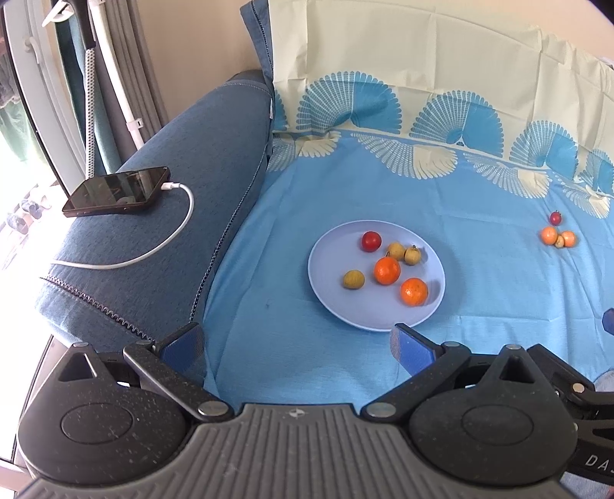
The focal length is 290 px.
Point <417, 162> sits 0.567 m from the camera.
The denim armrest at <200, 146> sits 0.398 m from the camera.
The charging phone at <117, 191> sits 0.290 m from the camera.
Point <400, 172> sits 0.548 m from the camera.
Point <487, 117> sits 0.539 m from the camera.
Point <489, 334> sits 0.316 m from the camera.
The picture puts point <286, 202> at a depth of 0.507 m.
